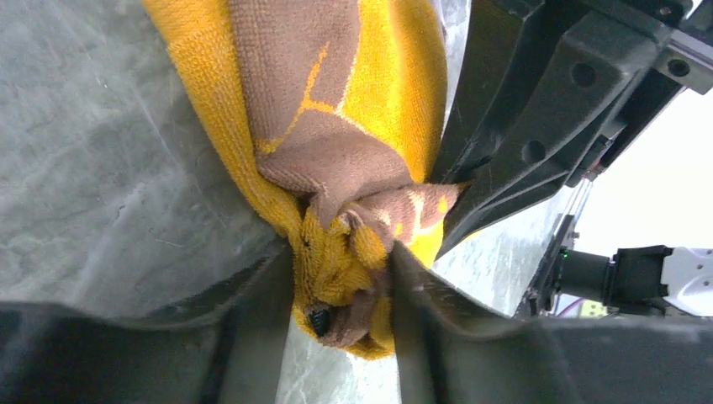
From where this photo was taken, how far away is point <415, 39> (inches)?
Somewhere near 6.4 inches.

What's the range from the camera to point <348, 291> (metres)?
Close to 0.131 metres.

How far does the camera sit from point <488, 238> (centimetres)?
Maybe 32.2 centimetres.

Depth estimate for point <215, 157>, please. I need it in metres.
0.124 metres.

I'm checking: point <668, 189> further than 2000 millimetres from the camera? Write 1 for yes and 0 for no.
0

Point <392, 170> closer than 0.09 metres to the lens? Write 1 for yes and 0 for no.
0

